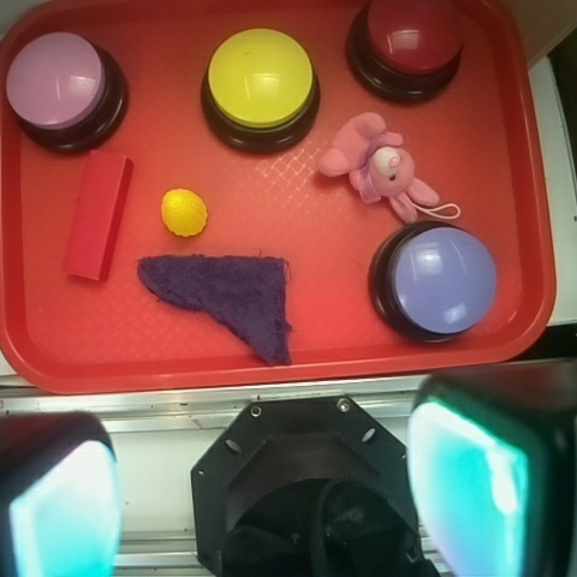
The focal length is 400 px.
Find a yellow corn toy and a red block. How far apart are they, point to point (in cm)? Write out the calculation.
Yellow corn toy: pixel (183, 212), depth ~ 28.0 cm
Red block: pixel (99, 216), depth ~ 28.8 cm
Offset across the image ~ 6.4 cm
Depth offset = 28.8 - 28.0 = 0.8 cm
Straight-line distance = sqrt(offset across the image**2 + depth offset**2) = sqrt(6.4**2 + 0.8**2) = 6.4 cm
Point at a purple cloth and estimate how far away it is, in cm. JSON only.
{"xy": [227, 296], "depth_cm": 29.1}
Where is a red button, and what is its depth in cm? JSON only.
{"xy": [408, 35], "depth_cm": 27.4}
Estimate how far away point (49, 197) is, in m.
0.30
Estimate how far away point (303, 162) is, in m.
0.30
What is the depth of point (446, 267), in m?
0.27
